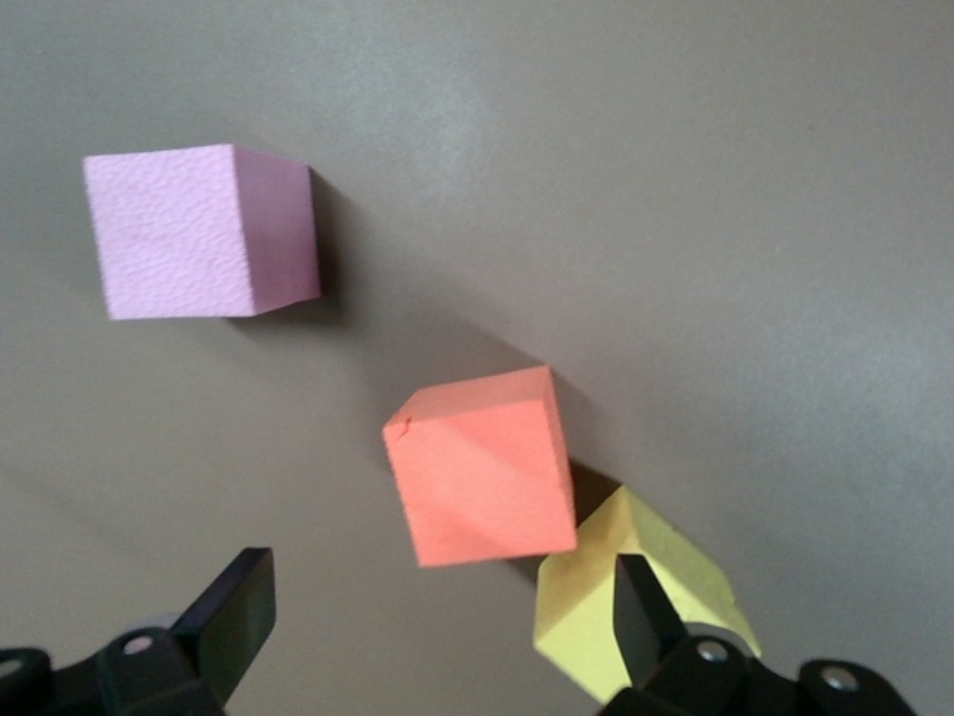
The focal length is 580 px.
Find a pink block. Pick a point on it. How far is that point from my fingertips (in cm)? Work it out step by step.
Where the fingertips would meet: at (445, 583), depth ≈ 16.4 cm
Pink block: at (203, 227), depth ≈ 20.7 cm
Ahead = object depth - fingertip depth = 20.7 - 16.4 = 4.3 cm
Right of the fingertips ≈ -9.0 cm
Down from the fingertips ≈ -11.2 cm
Total distance = √(ahead² + right² + down²) = √(4.3² + (-9.0)² + (-11.2)²) = 15.0 cm
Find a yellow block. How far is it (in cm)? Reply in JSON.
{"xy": [574, 637], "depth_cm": 22.4}
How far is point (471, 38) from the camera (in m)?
0.24
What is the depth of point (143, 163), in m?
0.21
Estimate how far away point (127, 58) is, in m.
0.26
